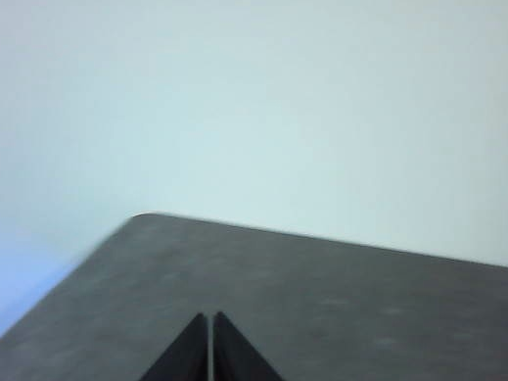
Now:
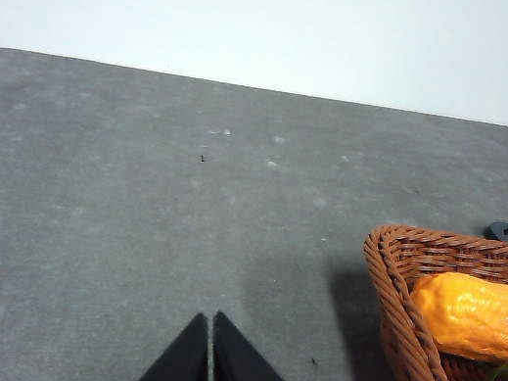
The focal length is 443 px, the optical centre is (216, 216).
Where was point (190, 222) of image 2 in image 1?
out of view
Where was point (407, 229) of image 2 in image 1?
out of view
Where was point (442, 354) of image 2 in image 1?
out of view
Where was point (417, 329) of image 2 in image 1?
out of view
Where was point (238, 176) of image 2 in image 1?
[348, 358]
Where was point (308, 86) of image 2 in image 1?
[423, 247]
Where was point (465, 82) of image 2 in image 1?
out of view
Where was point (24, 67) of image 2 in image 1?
[171, 233]
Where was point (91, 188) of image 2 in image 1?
hidden
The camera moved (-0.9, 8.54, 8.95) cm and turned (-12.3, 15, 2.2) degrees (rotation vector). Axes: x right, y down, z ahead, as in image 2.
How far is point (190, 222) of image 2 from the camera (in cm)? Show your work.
Match in image 1: out of view, so can't triangulate
Depth by eye ≈ 37.7 cm
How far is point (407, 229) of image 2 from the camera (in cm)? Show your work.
Match in image 1: out of view, so can't triangulate
Depth by eye ≈ 29.6 cm
